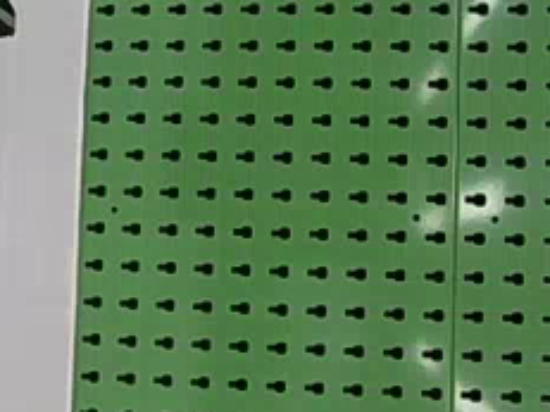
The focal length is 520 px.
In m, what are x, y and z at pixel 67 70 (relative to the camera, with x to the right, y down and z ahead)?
(-0.270, -0.177, 0.674)

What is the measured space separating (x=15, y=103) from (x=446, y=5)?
571mm

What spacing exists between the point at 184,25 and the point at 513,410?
2.160 feet

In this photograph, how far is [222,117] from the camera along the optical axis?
69.3cm

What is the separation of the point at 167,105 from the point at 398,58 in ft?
1.012

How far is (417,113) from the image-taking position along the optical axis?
0.661 metres

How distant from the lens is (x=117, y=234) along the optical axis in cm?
67.8

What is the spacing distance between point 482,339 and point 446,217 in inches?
6.23

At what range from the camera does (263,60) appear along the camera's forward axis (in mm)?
697

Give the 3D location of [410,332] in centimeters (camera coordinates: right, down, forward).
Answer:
(17.1, 16.0, 64.4)

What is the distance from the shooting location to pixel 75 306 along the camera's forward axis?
0.666 meters

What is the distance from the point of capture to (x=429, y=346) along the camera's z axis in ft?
2.097

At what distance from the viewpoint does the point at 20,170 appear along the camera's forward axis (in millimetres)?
652

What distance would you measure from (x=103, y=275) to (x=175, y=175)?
0.162 metres

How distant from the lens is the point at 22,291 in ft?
2.118

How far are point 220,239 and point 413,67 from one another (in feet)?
1.081

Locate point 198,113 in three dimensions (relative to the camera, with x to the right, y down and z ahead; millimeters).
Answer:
(-102, -124, 697)

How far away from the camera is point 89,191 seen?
2.261 ft
